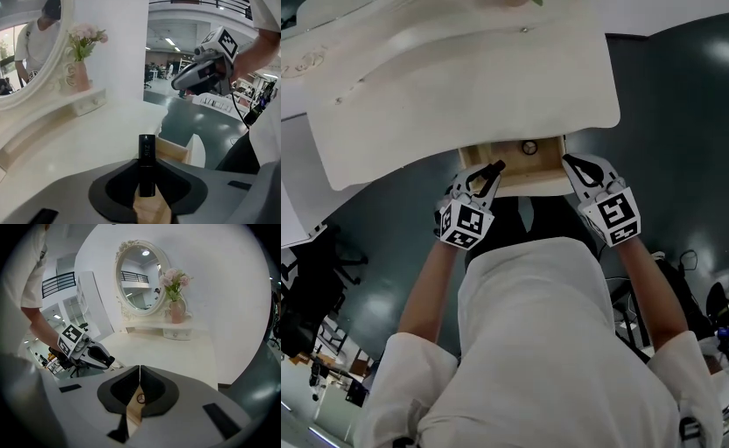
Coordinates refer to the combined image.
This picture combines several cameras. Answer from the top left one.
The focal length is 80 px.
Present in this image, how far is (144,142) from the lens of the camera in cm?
10.5

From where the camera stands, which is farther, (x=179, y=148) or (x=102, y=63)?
(x=102, y=63)

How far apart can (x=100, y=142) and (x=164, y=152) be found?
0.25m

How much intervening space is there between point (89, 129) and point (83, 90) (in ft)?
0.68

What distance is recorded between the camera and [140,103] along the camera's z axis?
19.01 inches

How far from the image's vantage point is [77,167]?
174mm

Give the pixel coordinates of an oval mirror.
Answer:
[7,35]

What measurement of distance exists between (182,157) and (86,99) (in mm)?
485

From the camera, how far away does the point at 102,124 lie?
32.3cm

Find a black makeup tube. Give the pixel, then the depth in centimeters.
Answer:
[147,162], 9.7 centimeters

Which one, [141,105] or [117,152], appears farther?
[141,105]

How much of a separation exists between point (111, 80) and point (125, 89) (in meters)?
0.19

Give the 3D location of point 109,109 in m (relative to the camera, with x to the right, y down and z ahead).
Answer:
(-0.156, -0.016, 0.417)

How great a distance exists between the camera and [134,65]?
2.581 feet

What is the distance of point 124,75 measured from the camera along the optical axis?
2.323ft

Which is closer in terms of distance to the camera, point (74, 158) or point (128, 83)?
point (74, 158)

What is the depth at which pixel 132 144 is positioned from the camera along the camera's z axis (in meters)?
0.25

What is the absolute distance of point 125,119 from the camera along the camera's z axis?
0.35 metres

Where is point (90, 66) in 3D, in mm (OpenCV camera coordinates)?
(-291, -269, 441)
